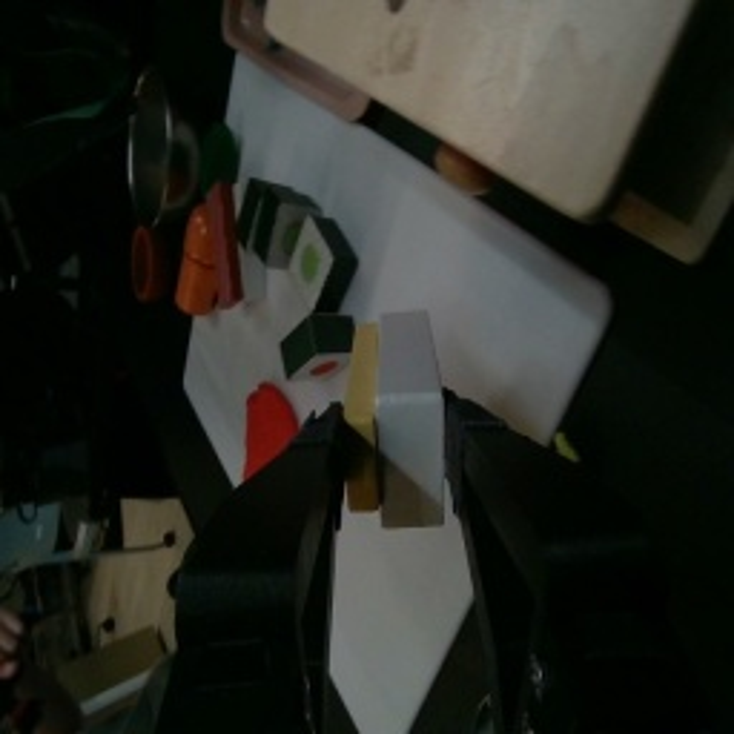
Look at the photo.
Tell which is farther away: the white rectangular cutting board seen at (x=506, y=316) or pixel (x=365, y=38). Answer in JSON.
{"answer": "white rectangular cutting board seen at (x=506, y=316)"}
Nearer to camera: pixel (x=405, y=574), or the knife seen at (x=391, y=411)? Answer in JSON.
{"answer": "knife seen at (x=391, y=411)"}
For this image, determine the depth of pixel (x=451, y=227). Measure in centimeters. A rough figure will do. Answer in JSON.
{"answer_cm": 24}
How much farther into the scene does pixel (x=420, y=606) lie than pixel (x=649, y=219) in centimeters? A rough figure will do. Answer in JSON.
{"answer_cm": 9}
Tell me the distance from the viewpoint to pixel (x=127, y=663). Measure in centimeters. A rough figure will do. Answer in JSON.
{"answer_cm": 262}
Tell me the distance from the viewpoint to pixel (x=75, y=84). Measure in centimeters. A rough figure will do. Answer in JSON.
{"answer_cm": 52}
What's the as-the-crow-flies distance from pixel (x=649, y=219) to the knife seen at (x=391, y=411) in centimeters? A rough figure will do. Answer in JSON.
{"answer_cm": 12}
